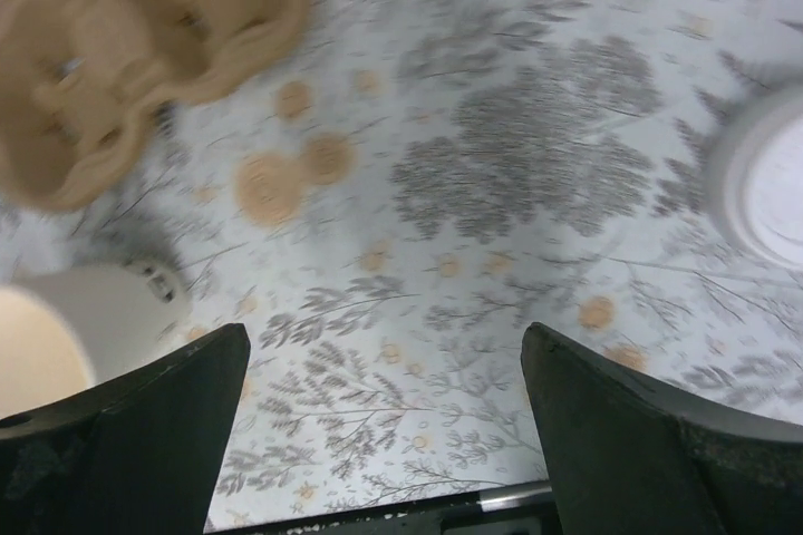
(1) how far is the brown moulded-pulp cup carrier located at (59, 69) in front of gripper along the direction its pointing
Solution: 0.195 m
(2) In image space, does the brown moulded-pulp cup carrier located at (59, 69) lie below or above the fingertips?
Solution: above
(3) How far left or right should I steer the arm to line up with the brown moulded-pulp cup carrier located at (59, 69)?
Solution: 0.194 m to the left
